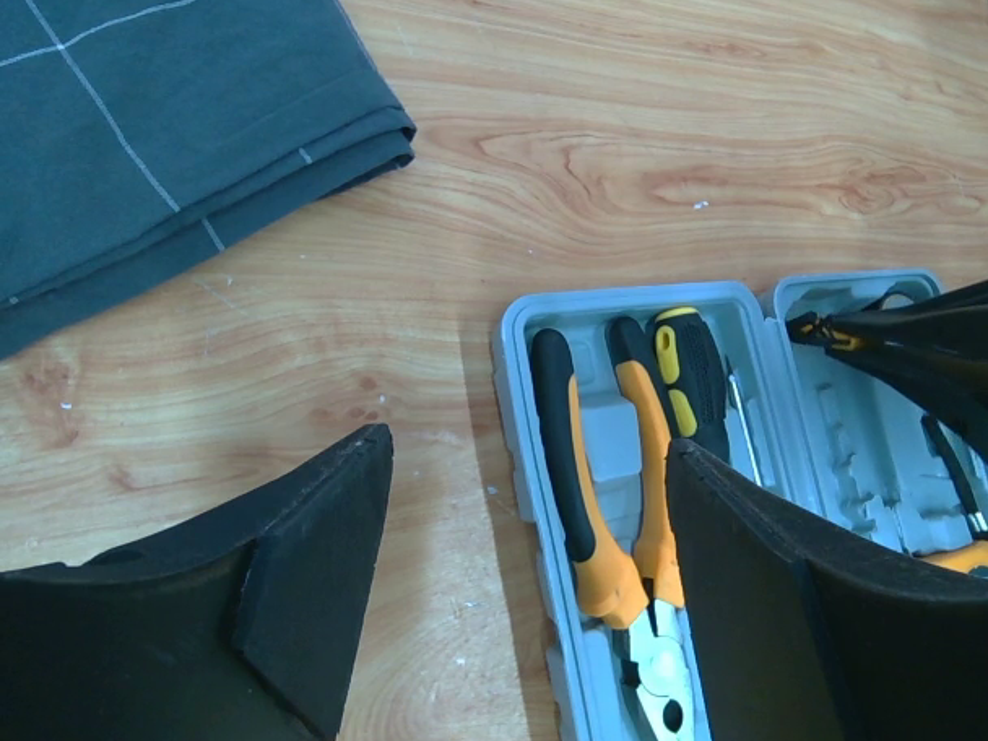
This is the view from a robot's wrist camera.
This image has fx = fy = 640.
Q: For the next grasp on the pliers at pixel (634, 592), shift left or shift right?
A: right
Q: From the camera, how far is the pliers at pixel (634, 592) (centimetres)?
A: roughly 21.6 cm
